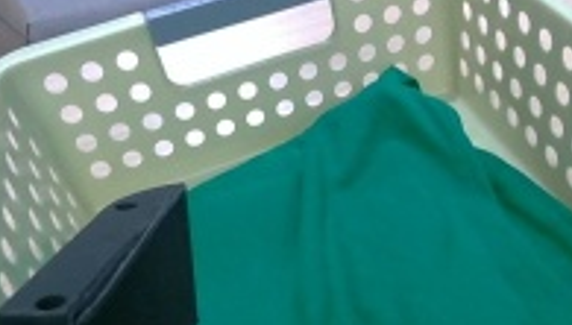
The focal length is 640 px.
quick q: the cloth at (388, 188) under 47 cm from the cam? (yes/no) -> yes
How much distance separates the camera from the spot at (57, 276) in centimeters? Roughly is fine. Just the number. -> 7
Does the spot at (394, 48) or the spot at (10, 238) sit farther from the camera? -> spot at (394, 48)
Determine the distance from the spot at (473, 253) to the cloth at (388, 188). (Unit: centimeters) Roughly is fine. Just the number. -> 4
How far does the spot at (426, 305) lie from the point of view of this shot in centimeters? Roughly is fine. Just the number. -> 22
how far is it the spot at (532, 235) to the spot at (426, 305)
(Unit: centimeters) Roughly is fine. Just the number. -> 6
